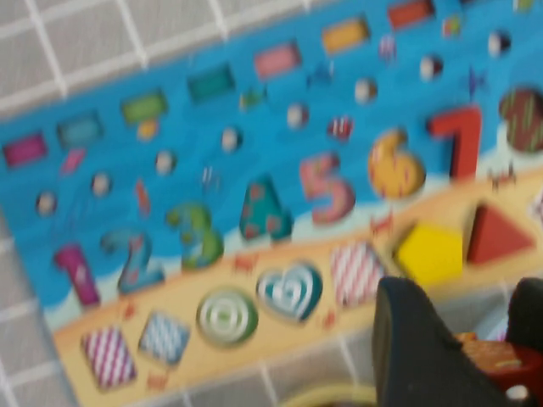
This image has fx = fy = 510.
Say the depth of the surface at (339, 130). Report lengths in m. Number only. 0.302
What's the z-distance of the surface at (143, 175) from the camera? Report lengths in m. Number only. 0.310
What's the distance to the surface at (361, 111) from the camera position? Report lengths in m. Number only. 0.300
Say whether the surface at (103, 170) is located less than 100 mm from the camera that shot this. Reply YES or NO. NO
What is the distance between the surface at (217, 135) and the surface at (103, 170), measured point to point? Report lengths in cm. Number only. 7.2
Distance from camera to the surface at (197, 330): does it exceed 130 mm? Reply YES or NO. YES
